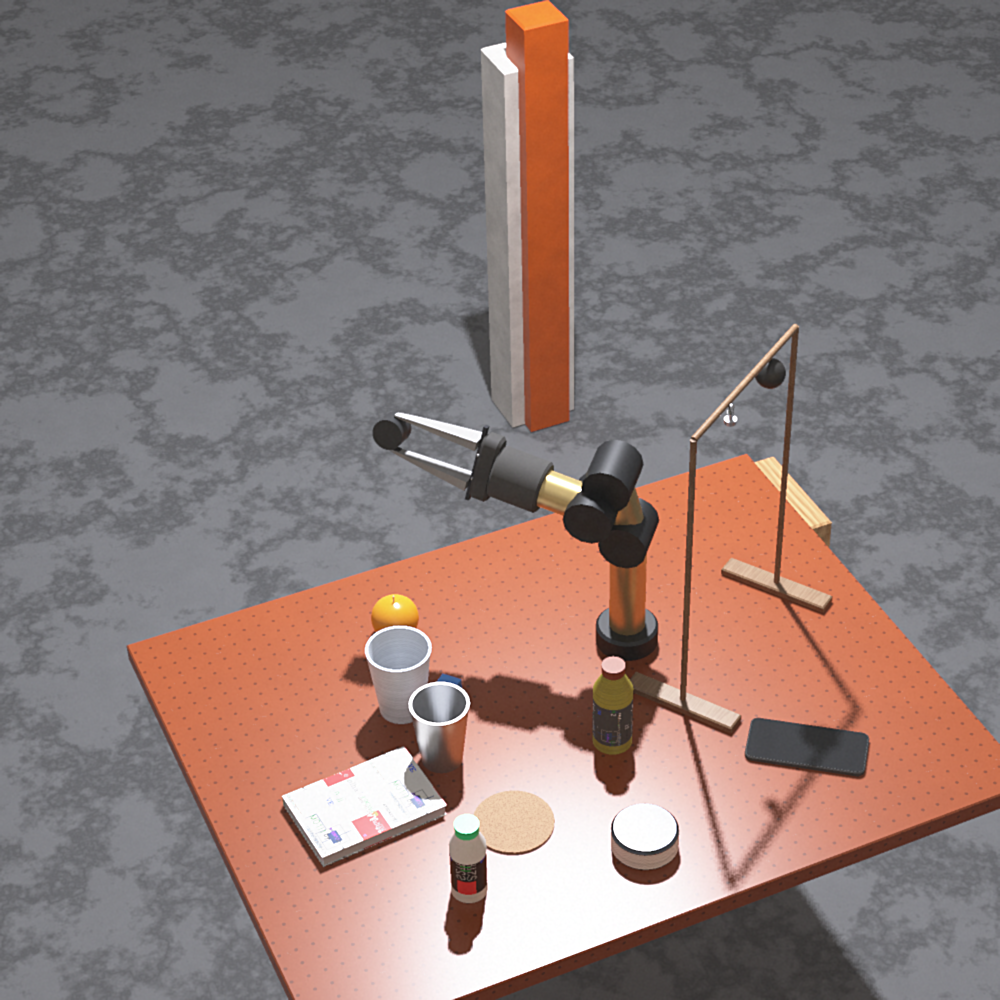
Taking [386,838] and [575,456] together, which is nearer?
[386,838]

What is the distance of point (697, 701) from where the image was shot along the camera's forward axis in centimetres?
297.7

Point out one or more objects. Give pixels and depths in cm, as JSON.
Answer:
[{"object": "coaster", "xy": [515, 822], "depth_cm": 283.0}, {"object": "ball", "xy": [772, 374], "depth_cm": 283.0}]

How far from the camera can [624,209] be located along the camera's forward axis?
17.543 ft

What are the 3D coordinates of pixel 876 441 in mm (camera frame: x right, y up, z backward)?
(778, 121, -4642)

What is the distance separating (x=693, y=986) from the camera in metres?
3.578

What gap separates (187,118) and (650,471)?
1.832m

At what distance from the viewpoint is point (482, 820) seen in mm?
2834

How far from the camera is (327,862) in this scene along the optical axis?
9.145 ft

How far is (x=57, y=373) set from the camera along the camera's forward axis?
16.040 ft

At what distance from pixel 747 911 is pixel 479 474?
1.126m

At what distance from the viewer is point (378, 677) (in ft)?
9.573

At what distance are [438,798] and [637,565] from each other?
0.402 metres

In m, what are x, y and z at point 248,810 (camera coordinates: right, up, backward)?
(-0.320, -0.396, -2.861)

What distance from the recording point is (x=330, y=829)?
2.810 m

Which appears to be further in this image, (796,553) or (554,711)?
(796,553)

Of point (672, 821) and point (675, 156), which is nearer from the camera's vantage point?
point (672, 821)

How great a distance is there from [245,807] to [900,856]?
53.86 inches
